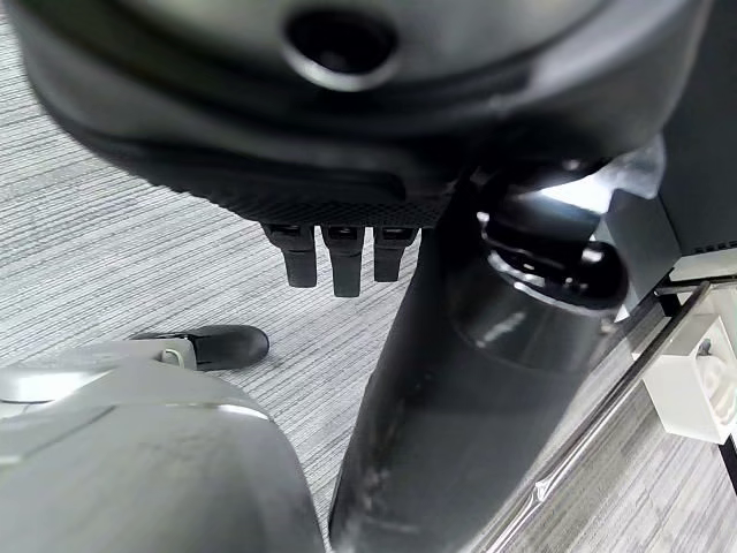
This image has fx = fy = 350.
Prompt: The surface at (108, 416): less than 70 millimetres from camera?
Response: No.

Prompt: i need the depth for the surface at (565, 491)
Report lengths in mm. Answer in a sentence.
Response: Its depth is about 835 millimetres.

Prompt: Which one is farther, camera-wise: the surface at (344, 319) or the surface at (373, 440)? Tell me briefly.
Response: Looks like the surface at (344, 319).

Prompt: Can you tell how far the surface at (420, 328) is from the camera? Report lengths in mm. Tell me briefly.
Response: Approximately 68 millimetres.

